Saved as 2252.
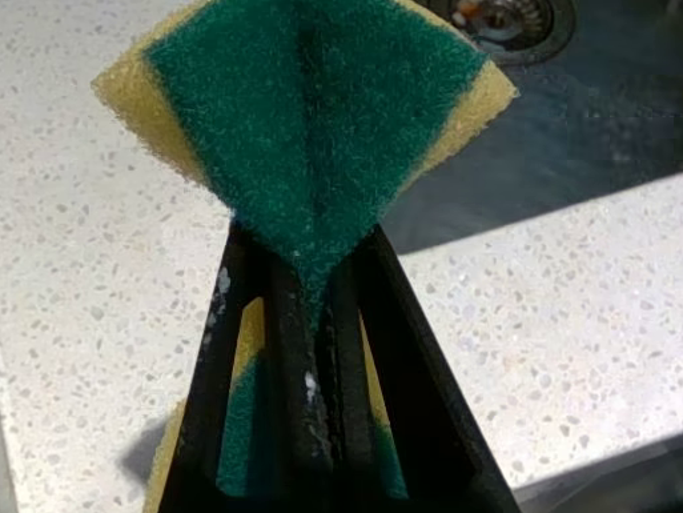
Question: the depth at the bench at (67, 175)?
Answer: 0.357 m

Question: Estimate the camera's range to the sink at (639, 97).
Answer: 0.629 m

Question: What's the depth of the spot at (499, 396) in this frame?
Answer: 0.329 m

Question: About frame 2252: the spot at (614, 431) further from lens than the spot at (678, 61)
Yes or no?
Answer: No

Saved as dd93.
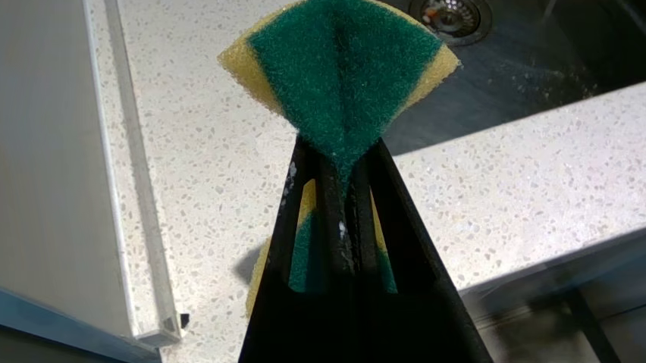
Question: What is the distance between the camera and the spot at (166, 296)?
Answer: 0.288 m

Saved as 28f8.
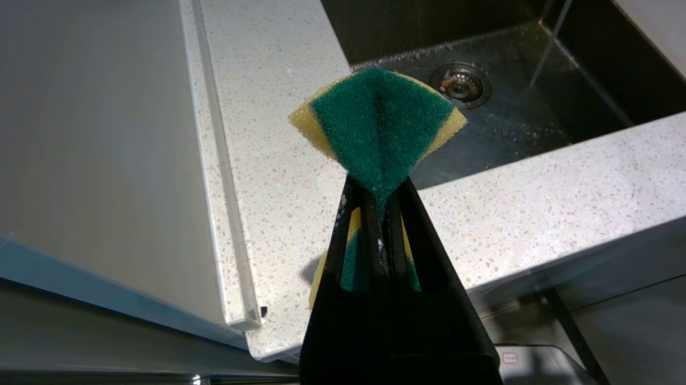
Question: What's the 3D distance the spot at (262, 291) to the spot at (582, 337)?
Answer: 1.008 m

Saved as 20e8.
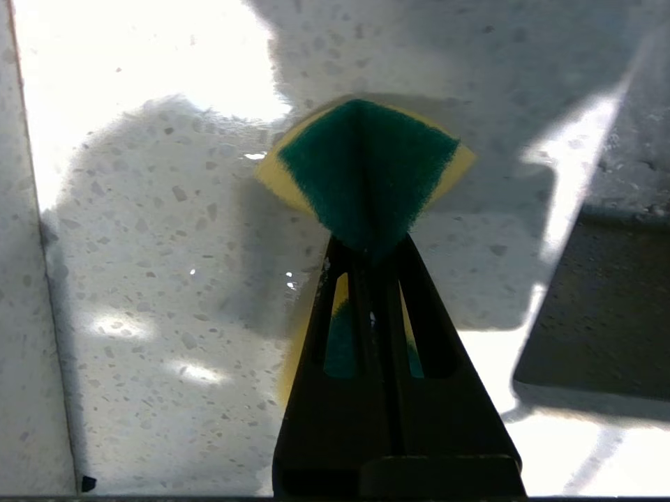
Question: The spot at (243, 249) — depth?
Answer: 0.136 m

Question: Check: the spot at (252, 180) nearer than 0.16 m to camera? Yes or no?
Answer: Yes

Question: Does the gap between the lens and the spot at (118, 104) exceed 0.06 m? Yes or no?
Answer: Yes

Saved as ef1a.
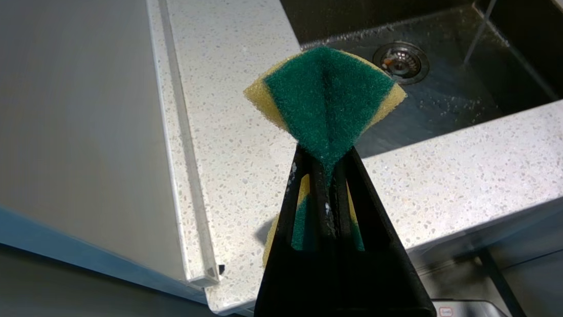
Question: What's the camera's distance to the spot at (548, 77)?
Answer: 0.534 m

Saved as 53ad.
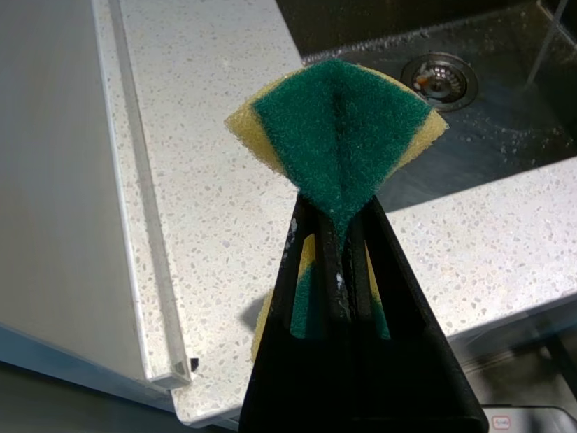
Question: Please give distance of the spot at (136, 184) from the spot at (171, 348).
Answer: 0.115 m

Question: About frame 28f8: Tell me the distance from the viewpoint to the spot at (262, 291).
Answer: 0.305 m

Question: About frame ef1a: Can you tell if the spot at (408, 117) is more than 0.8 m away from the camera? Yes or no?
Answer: No

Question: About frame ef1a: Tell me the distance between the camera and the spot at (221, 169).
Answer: 0.347 m

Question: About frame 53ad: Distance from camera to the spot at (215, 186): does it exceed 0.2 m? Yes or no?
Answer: Yes

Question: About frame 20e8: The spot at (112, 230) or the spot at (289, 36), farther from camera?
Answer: The spot at (112, 230)

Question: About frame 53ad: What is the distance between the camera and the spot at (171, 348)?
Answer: 0.274 m

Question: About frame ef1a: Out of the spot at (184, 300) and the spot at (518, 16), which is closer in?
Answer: The spot at (184, 300)

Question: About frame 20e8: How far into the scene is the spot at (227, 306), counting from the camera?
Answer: 0.144 m

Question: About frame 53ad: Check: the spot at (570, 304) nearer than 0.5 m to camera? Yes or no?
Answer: Yes

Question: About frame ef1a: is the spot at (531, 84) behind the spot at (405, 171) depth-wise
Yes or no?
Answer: Yes

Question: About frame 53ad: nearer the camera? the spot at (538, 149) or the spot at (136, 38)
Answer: The spot at (136, 38)

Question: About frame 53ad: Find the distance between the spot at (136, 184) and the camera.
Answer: 0.317 m

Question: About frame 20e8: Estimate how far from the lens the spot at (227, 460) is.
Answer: 0.173 m

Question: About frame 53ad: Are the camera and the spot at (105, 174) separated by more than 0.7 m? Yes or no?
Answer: No

